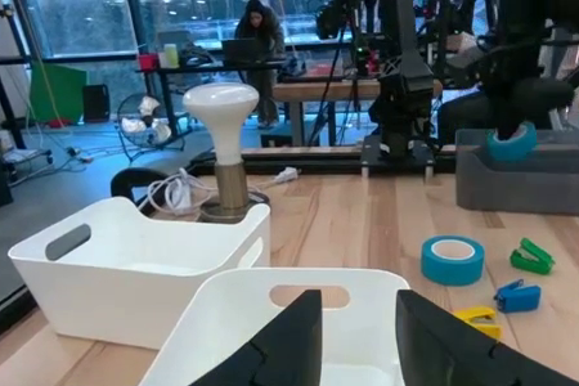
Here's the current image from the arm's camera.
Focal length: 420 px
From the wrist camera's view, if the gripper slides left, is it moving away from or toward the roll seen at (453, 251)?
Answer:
Away from.
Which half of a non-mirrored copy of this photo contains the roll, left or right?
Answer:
Right.
